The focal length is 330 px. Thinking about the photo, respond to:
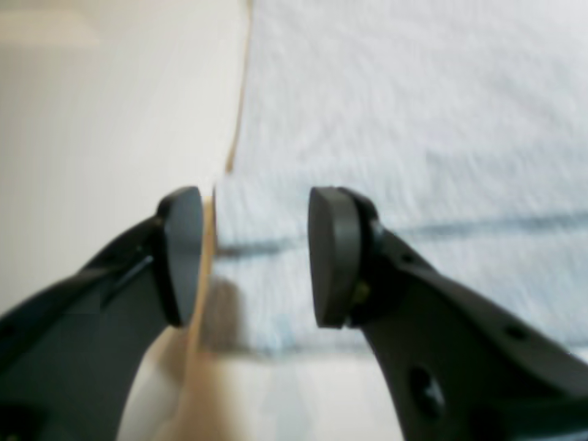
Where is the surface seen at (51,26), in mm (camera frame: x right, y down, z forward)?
(-265, -213, 339)

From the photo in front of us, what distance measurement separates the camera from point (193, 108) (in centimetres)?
25.4

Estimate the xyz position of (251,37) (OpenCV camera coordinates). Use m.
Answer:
(-0.037, -0.156, 0.282)

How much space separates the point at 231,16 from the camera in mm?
300

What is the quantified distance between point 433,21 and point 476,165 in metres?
0.133

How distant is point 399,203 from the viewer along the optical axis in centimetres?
19.2

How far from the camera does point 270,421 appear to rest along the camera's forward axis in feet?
0.501

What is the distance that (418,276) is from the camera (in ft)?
0.244

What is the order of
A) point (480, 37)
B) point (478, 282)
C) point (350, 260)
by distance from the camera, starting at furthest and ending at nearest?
point (480, 37) → point (478, 282) → point (350, 260)

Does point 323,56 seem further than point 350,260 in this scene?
Yes

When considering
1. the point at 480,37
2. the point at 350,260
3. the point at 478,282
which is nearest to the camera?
the point at 350,260

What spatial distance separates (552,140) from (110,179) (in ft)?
0.920

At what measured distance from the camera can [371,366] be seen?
0.527ft

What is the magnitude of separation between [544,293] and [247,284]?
0.141 meters

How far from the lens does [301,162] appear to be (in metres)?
0.213

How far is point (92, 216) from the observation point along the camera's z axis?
8.59 inches

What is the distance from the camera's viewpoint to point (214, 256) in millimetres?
186

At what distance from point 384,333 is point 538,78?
22.0cm

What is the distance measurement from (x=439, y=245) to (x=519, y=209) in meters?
0.046

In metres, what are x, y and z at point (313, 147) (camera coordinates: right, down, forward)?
(0.012, -0.048, 0.219)

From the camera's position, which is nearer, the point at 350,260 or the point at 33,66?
the point at 350,260

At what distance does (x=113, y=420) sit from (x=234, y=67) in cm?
26.2

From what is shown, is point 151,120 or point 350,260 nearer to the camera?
point 350,260
